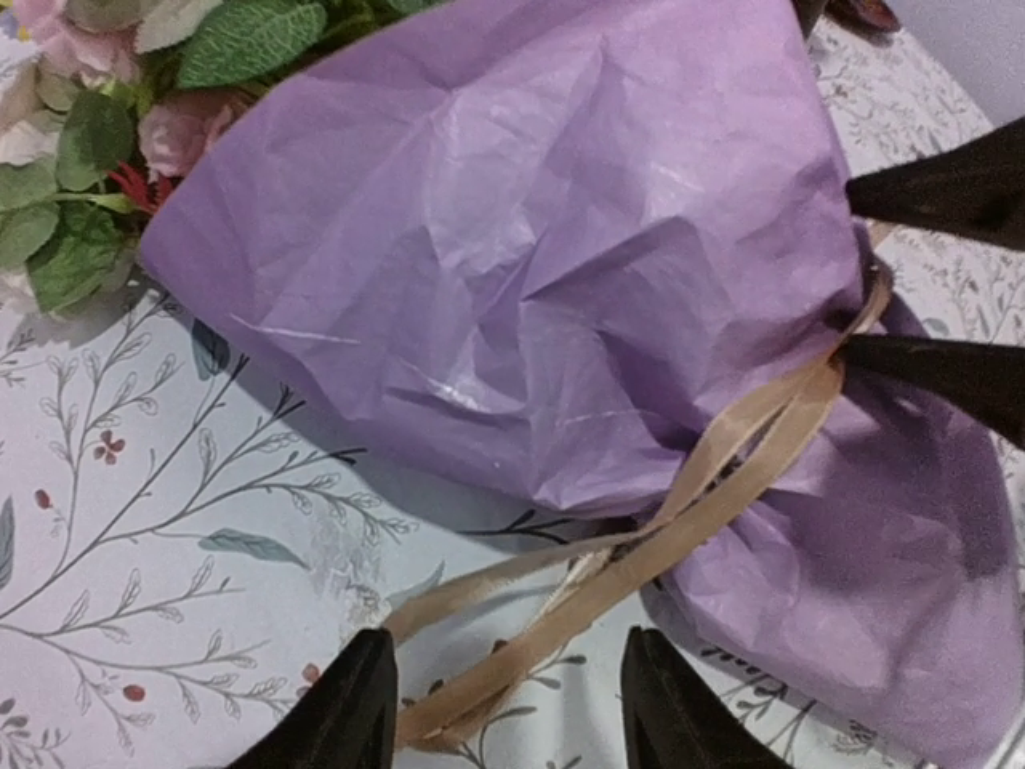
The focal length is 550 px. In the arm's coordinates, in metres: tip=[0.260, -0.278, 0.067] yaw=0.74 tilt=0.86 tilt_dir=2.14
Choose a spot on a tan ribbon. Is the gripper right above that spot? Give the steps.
Tan ribbon: pixel (785, 412)
Spot straight below the gripper: (472, 633)
Offset right in the picture: about 0.066 m
Offset up in the picture: about 0.050 m
Picture right, in the arm's axes = (cos(yaw), sin(yaw)) = (cos(0.74), sin(0.74)) = (0.738, 0.674)
Picture up, in the arm's axes = (-sin(yaw), cos(yaw)) = (-0.674, 0.738)
Move = offset right * picture right + offset up * picture up = 0.066 * (0.738, 0.674) + 0.050 * (-0.674, 0.738) = (0.015, 0.081) m
New position = tip + move = (0.260, -0.278) + (0.015, 0.081) = (0.275, -0.197) m
Length of the move = sqrt(0.015^2 + 0.081^2) = 0.082 m
Lined up (within 0.02 m)? 0.082 >= 0.02, so no
